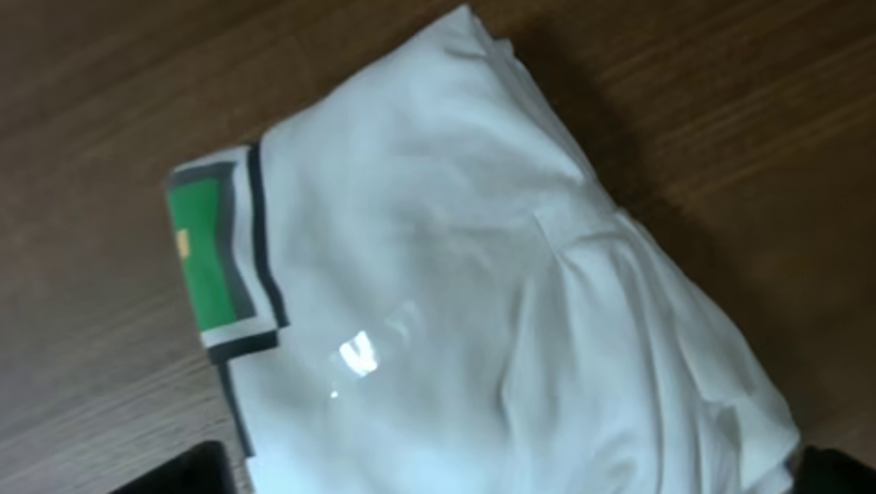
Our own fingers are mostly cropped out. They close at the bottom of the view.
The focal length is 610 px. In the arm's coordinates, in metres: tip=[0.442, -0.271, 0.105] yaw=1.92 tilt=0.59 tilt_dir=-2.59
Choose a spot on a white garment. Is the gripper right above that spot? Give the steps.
White garment: at (524, 434)
Going straight down, the gripper lands at: (568, 412)
Gap right in the image ≈ -0.014 m
Gap up in the image ≈ -0.008 m
Image right, in the arm's axes = (cos(yaw), sin(yaw)) = (cos(1.92), sin(1.92)) = (-0.342, 0.940)
Image up, in the arm's axes = (-sin(yaw), cos(yaw)) = (-0.940, -0.342)
Move = gap right × image right + gap up × image up = -0.014 × (-0.342, 0.940) + (-0.008) × (-0.940, -0.342) = (0.012, -0.010) m
Goal = tip + move = (0.442, -0.271) + (0.012, -0.010) = (0.454, -0.281) m
Length of the move = √(0.012² + (-0.010)²) = 0.016 m
Lined up (within 0.02 m)? 0.016 < 0.02, so yes
